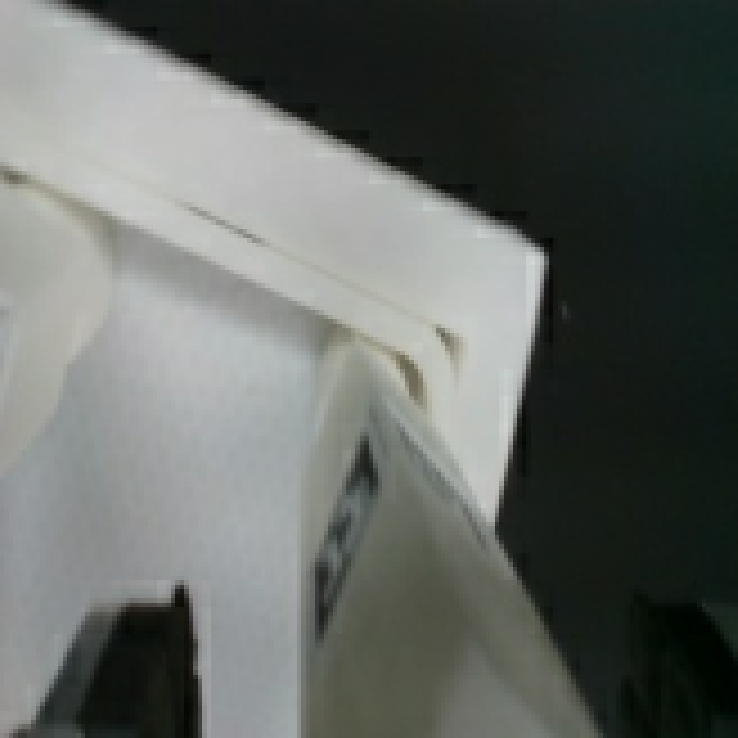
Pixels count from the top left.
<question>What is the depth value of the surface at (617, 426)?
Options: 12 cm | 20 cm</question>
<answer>20 cm</answer>
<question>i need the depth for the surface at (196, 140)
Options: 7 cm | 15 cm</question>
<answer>15 cm</answer>
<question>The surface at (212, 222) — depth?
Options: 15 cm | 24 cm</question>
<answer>15 cm</answer>
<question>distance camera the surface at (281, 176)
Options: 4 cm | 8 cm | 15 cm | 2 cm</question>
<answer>15 cm</answer>
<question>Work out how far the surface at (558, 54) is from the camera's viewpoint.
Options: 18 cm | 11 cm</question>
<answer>18 cm</answer>
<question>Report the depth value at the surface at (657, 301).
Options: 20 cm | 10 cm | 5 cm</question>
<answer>20 cm</answer>
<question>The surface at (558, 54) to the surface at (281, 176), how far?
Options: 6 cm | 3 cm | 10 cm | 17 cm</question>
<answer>10 cm</answer>
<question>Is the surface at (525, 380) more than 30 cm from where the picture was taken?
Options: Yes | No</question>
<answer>No</answer>
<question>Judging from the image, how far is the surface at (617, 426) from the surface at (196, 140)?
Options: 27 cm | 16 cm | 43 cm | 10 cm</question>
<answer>16 cm</answer>
